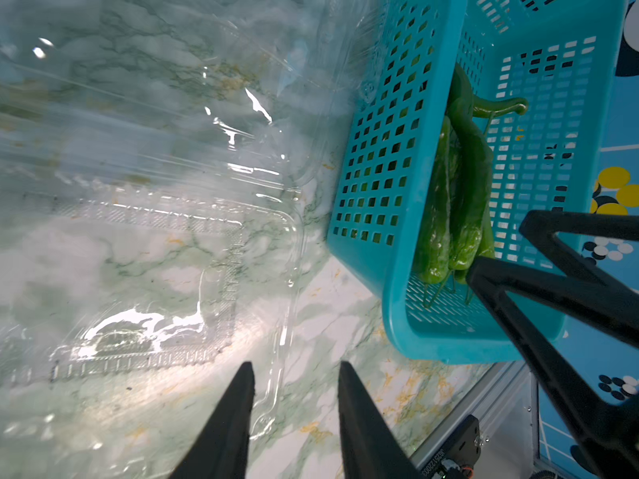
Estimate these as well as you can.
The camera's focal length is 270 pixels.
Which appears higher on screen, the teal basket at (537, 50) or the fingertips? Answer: In the photo, the teal basket at (537, 50) appears higher than the fingertips.
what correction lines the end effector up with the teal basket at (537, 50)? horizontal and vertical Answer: Adjust 28.8 cm right and 11.7 cm up.
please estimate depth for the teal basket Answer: 31.2 cm from the camera.
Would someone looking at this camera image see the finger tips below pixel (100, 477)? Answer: No.
